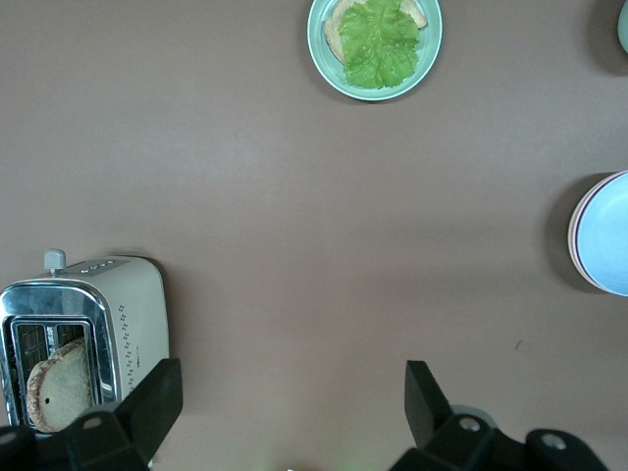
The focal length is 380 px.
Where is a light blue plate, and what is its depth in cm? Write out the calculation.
Location: (602, 228)
Edge pixels: (601, 187), (601, 287)
Apparent size = 287 - 187 = 100 px
Actual size ≈ 15.6 cm
Distance = focal length * actual size / apparent size = 380 * 15.6 / 100 = 59.3 cm
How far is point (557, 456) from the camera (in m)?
0.090
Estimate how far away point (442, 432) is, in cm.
10.4
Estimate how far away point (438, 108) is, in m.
0.597
